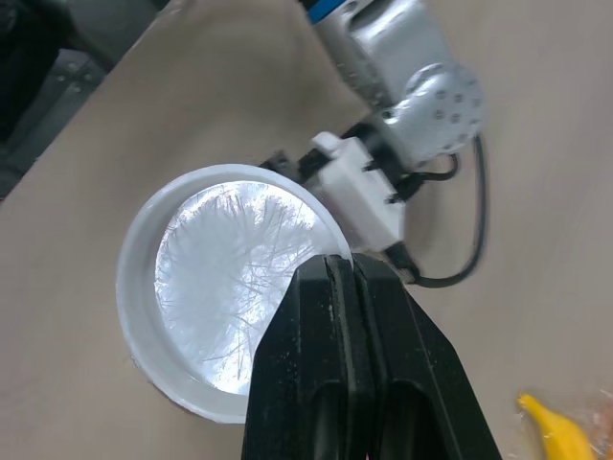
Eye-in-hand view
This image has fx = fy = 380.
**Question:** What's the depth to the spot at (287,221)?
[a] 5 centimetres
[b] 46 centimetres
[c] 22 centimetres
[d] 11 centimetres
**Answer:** d

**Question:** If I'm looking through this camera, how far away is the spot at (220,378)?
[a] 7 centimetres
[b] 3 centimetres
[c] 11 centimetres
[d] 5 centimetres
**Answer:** c

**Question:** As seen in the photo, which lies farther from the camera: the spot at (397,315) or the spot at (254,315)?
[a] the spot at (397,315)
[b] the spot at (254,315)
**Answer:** b

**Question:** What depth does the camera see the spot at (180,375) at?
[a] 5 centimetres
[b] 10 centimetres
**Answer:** b

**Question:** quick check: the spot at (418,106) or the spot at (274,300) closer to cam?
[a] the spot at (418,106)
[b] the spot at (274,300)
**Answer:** b

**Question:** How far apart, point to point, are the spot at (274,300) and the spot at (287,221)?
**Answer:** 2 centimetres

